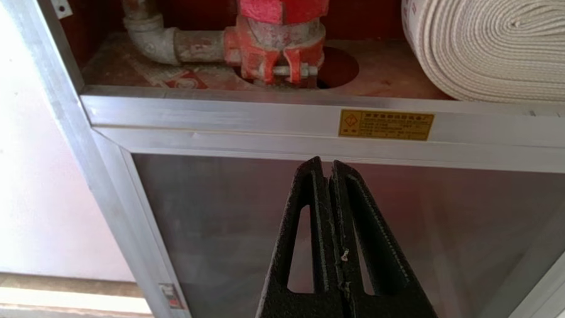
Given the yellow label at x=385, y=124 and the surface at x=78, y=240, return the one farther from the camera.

surface at x=78, y=240

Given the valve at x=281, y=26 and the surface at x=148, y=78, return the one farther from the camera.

surface at x=148, y=78

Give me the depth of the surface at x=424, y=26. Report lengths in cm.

38.2

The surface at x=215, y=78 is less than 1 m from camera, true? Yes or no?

yes

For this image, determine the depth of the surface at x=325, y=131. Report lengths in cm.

42.4

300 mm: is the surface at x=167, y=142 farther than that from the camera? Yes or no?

yes

